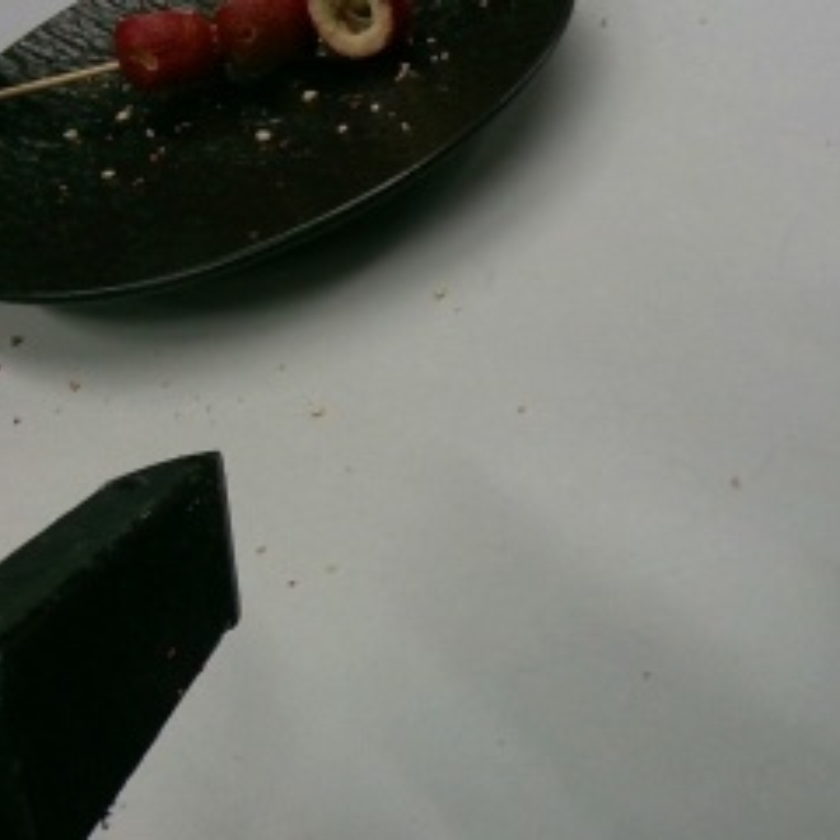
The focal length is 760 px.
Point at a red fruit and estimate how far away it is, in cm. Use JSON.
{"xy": [169, 54], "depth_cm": 22.4}
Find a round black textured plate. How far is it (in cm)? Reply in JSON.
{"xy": [92, 187], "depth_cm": 22.0}
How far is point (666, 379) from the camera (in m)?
0.15
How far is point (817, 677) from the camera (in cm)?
10.9
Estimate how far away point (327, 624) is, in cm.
13.2
